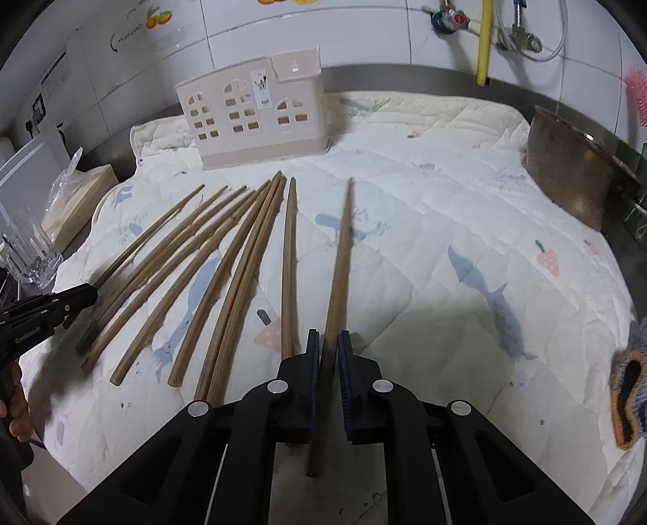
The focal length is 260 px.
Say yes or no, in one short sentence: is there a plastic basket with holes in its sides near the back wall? Yes, there is a plastic basket with holes near the back wall.
What's the camera's distance to the cream quilted mat @ (451, 224)? In this image, the depth of the cream quilted mat @ (451, 224) is roughly 19cm.
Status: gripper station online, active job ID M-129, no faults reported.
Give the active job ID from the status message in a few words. Job ID M-129
How far from the camera would you say the surface at (278, 359) is? The depth of the surface at (278, 359) is 13cm.
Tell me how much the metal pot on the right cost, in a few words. Can't tell from the photo.
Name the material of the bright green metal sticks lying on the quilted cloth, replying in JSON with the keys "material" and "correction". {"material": "looks like wood", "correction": "The sticks are brown and look wooden, not bright green metal."}
